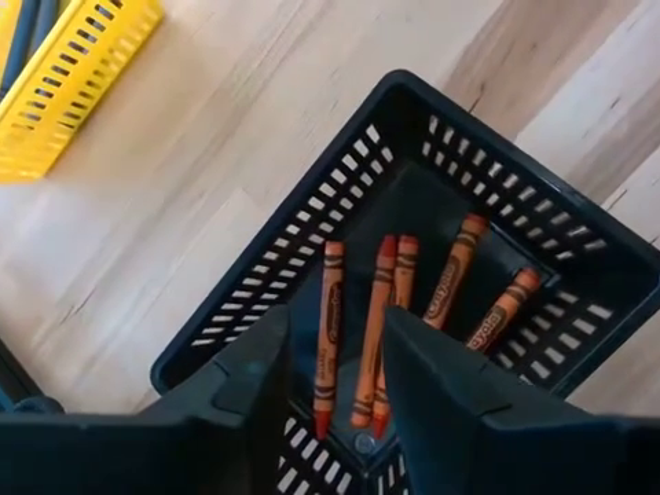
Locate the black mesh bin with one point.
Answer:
(545, 275)

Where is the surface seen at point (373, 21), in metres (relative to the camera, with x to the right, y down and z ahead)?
(0.020, -0.109, 0.216)

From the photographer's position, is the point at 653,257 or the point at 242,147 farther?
the point at 242,147

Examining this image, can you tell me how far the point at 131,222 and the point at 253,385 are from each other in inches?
8.11

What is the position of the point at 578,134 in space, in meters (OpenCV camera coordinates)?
(0.105, -0.048, 0.196)

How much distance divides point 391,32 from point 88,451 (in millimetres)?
221

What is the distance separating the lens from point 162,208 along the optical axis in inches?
9.35

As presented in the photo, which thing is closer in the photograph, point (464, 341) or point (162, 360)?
point (162, 360)

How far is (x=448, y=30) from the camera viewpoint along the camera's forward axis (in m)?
0.21

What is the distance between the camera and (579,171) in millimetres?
195

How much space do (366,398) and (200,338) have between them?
7.8cm

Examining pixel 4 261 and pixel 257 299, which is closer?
pixel 257 299

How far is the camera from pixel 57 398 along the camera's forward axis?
250mm

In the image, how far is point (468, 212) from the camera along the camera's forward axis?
202 millimetres

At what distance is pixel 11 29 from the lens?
0.26 meters

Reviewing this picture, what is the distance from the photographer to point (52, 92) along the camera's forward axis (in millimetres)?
213

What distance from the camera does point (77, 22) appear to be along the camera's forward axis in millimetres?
195

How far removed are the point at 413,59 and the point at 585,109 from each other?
7.7cm
